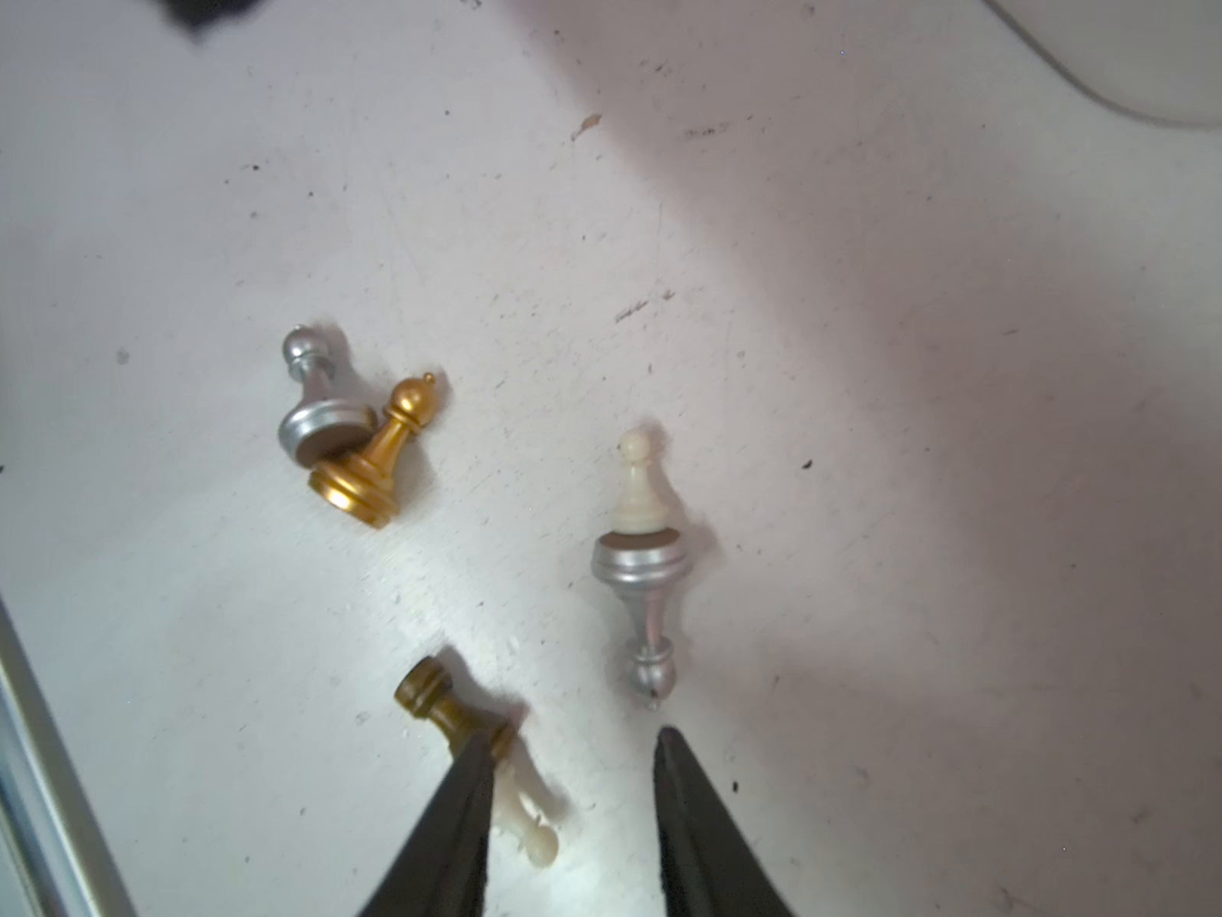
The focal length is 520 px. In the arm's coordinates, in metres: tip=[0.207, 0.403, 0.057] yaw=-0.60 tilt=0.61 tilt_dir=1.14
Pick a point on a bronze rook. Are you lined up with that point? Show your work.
Bronze rook: at (444, 700)
Where the gripper would land if lowered vertically: (600, 687)
Offset right in the picture ~ -0.040 m
Offset up in the picture ~ -0.002 m
Picture right, in the arm's axes = (cos(yaw), sin(yaw)) = (cos(-0.60), sin(-0.60)) = (0.825, -0.565)
Picture up, in the arm's axes = (-sin(yaw), cos(yaw)) = (0.565, 0.825)
Move = offset right * picture right + offset up * picture up = -0.040 * (0.825, -0.565) + (-0.002) * (0.565, 0.825) = (-0.034, 0.021) m
Target = tip + move = (0.207, 0.403) + (-0.034, 0.021) = (0.173, 0.424) m
Length of the move = sqrt((-0.034)**2 + 0.021**2) = 0.040 m
Lined up (within 0.02 m)? 0.040 >= 0.02, so no
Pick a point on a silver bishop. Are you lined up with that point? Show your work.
Silver bishop: at (644, 592)
Where the gripper would land if lowered vertically: (600, 687)
Offset right in the picture ~ 0.012 m
Offset up in the picture ~ 0.025 m
Picture right, in the arm's axes = (cos(yaw), sin(yaw)) = (cos(-0.60), sin(-0.60)) = (0.825, -0.565)
Picture up, in the arm's axes = (-sin(yaw), cos(yaw)) = (0.565, 0.825)
Move = offset right * picture right + offset up * picture up = 0.012 * (0.825, -0.565) + 0.025 * (0.565, 0.825) = (0.024, 0.014) m
Target = tip + move = (0.207, 0.403) + (0.024, 0.014) = (0.231, 0.417) m
Length of the move = sqrt(0.024**2 + 0.014**2) = 0.028 m
Lined up (within 0.02 m)? 0.028 >= 0.02, so no
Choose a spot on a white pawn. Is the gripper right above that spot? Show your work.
White pawn: at (638, 490)
Where the gripper would land if lowered vertically: (600, 687)
Offset right in the picture ~ 0.011 m
Offset up in the picture ~ 0.050 m
Picture right, in the arm's axes = (cos(yaw), sin(yaw)) = (cos(-0.60), sin(-0.60)) = (0.825, -0.565)
Picture up, in the arm's axes = (-sin(yaw), cos(yaw)) = (0.565, 0.825)
Move = offset right * picture right + offset up * picture up = 0.011 * (0.825, -0.565) + 0.050 * (0.565, 0.825) = (0.037, 0.035) m
Target = tip + move = (0.207, 0.403) + (0.037, 0.035) = (0.244, 0.438) m
Length of the move = sqrt(0.037**2 + 0.035**2) = 0.051 m
Lined up (within 0.02 m)? 0.051 >= 0.02, so no
